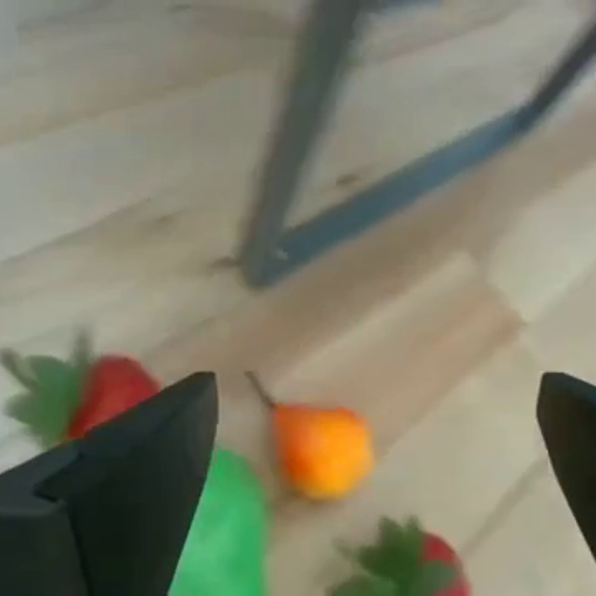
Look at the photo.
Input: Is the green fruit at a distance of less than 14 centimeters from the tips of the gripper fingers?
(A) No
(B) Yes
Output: B
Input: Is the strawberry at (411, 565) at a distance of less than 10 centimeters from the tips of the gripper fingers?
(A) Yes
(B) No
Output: A
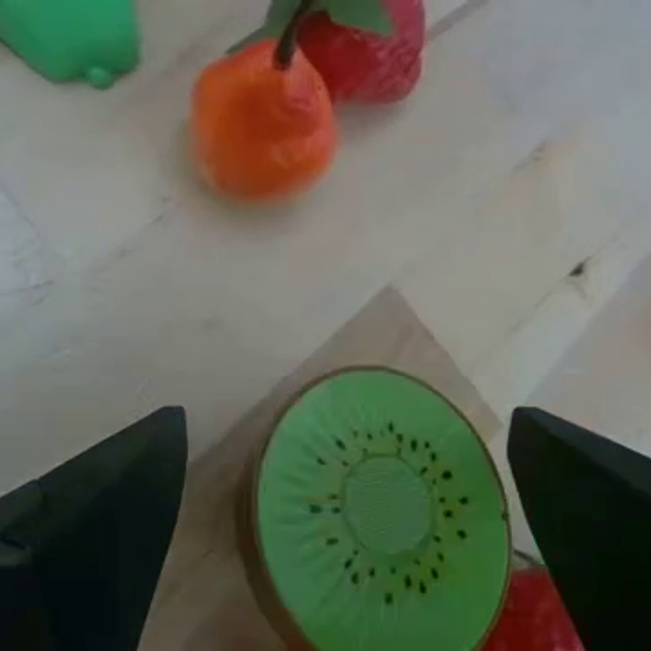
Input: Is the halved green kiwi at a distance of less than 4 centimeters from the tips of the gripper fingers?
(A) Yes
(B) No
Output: A
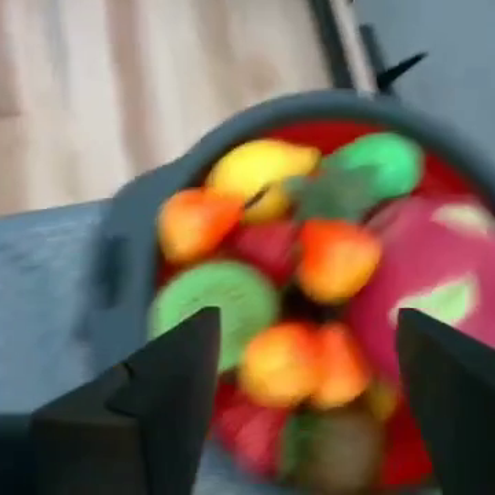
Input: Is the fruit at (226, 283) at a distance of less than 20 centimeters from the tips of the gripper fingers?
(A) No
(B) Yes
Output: B
